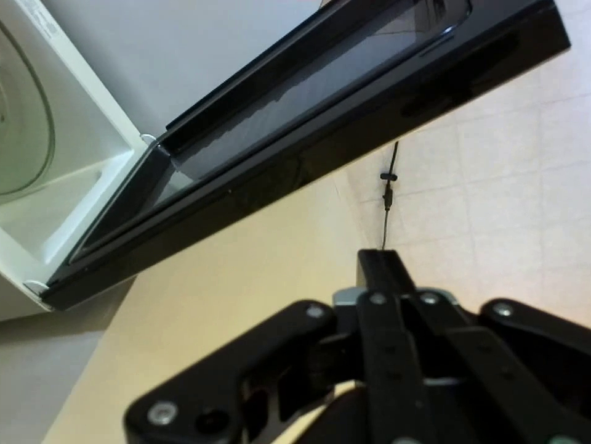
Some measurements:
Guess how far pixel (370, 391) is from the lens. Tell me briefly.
The depth of pixel (370, 391) is 0.084 m.
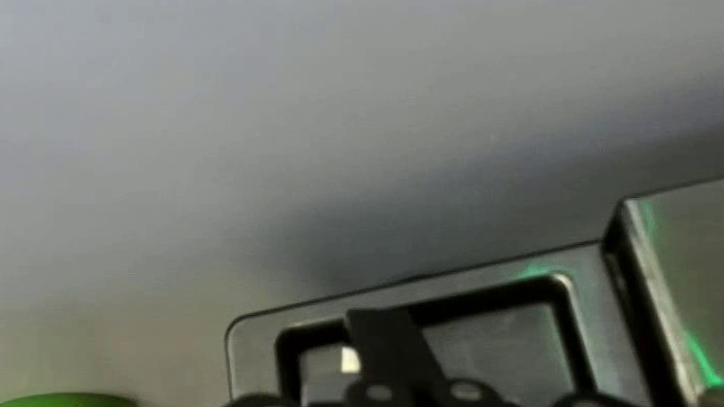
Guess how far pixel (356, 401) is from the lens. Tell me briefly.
The depth of pixel (356, 401) is 0.124 m.
